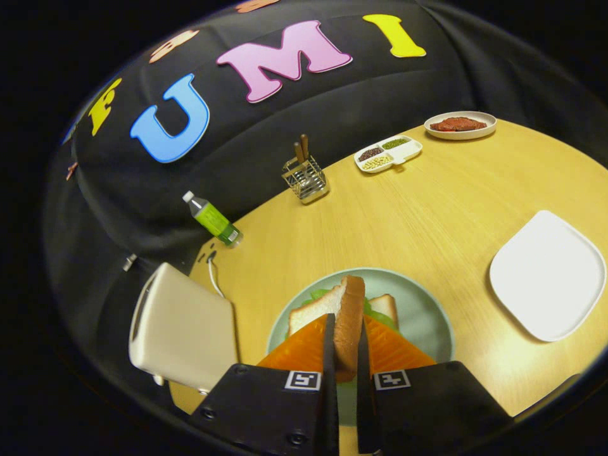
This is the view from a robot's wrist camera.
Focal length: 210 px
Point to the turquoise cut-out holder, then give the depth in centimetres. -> I don't see the turquoise cut-out holder anywhere in the frame.
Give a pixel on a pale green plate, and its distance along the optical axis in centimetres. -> 424,310, 16.1 cm
